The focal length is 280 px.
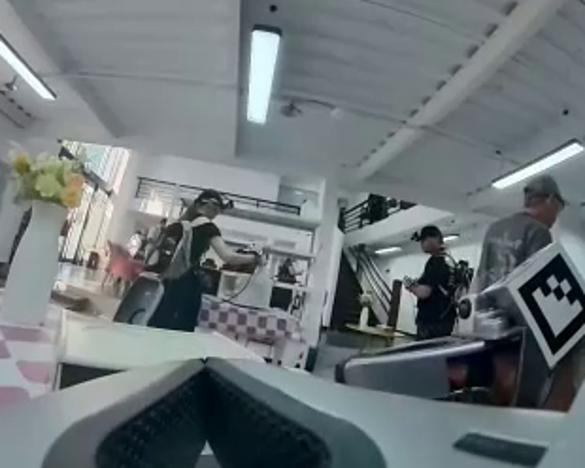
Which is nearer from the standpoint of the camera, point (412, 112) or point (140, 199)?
point (412, 112)

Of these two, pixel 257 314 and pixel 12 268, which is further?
pixel 257 314

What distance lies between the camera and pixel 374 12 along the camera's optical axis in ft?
5.915

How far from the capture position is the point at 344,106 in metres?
3.008

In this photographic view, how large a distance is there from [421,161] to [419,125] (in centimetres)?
122.2

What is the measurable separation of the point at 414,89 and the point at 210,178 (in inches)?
137.88

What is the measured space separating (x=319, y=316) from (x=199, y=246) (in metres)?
2.574

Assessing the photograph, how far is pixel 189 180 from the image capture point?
15.615 ft

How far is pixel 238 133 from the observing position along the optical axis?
3.702 meters

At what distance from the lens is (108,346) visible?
0.261m

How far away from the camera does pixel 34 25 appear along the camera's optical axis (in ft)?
4.951

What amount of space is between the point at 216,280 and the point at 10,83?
3328 mm

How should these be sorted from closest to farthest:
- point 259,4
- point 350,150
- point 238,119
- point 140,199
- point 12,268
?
point 12,268, point 259,4, point 238,119, point 350,150, point 140,199

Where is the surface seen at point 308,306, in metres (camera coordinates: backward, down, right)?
(-3.908, 0.979, 0.234)

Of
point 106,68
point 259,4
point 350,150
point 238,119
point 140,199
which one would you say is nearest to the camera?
point 259,4

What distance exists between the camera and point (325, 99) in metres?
2.915

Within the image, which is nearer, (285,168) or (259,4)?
(259,4)

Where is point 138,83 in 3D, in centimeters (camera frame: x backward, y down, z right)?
(-271.0, -177.3, -171.4)

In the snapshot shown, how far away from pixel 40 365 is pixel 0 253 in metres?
5.071

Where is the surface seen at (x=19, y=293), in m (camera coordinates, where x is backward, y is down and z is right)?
(-0.363, 0.124, -0.483)

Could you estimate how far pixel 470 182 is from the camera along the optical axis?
437.4 centimetres

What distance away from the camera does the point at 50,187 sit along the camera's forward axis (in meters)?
0.392

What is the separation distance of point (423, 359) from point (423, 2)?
2.401 metres
